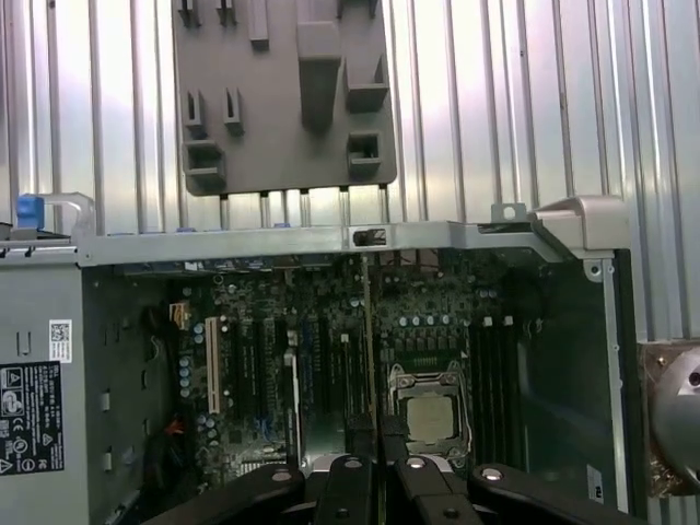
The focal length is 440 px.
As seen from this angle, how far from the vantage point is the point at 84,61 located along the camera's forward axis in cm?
42.1

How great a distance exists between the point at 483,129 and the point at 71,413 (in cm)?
42.8

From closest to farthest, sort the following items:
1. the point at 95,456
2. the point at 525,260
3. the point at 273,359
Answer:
1. the point at 95,456
2. the point at 525,260
3. the point at 273,359

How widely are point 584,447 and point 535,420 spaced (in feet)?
0.25

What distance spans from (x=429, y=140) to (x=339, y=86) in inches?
4.14

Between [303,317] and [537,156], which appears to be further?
[537,156]

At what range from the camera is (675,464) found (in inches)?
17.19

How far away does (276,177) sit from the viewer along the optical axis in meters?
0.42

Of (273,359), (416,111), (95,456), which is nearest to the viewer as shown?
(95,456)

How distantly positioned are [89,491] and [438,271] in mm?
317

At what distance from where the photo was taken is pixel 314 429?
40.5 cm

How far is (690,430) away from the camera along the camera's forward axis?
0.42 m

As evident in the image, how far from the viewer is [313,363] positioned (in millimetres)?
407

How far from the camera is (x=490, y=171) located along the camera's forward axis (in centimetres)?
44.6

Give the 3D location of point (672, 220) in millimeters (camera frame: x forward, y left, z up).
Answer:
(458, -346, 52)

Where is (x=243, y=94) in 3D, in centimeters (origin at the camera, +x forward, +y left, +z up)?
(42.4, 10.3, 17.1)

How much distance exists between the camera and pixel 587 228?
0.28 m

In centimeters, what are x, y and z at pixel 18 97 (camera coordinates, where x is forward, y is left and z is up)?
(41.5, 32.0, 16.6)

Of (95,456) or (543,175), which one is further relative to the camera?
(543,175)

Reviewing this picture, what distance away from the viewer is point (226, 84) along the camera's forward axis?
0.42 meters

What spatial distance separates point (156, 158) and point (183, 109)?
57mm

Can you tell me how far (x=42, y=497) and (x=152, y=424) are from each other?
0.10m

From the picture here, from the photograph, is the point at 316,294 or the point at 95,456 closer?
the point at 95,456
